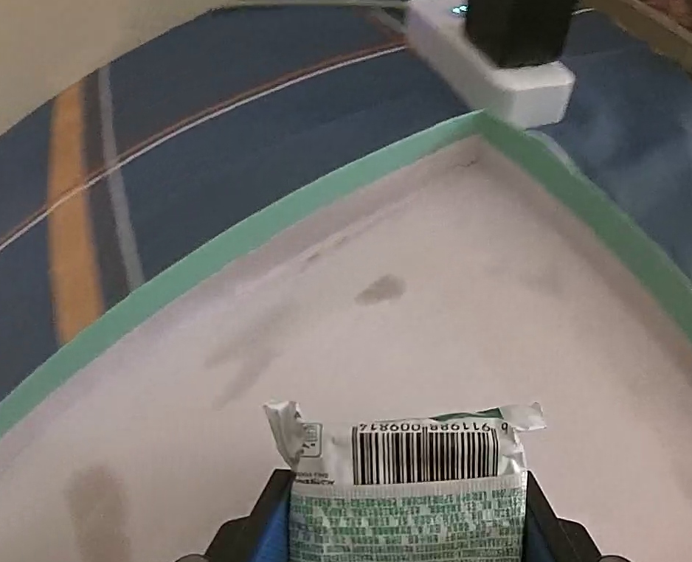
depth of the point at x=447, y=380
15.1 centimetres

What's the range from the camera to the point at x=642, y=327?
15.1 centimetres

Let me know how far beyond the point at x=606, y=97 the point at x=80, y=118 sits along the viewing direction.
5.1 centimetres

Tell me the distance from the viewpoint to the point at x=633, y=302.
15.3 centimetres

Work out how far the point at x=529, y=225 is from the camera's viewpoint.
18.1 centimetres

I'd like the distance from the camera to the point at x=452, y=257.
17.7 centimetres

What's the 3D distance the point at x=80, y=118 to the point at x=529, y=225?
30.8 centimetres

